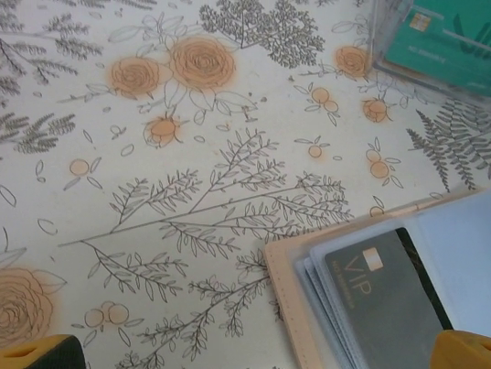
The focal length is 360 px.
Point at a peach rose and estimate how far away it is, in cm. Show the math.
Position in the image: (202, 65)
Edge pixels: (171, 63), (233, 63)
Size in pixels = 233 - 171 = 62 px
True size ≈ 3.9 cm
Distance = focal length · true size / size in pixels = 360 · 3.9 / 62 = 22.6 cm
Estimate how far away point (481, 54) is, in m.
0.24
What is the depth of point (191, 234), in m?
0.19
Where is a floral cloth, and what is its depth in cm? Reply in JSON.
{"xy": [149, 138], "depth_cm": 19.9}
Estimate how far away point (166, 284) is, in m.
0.18
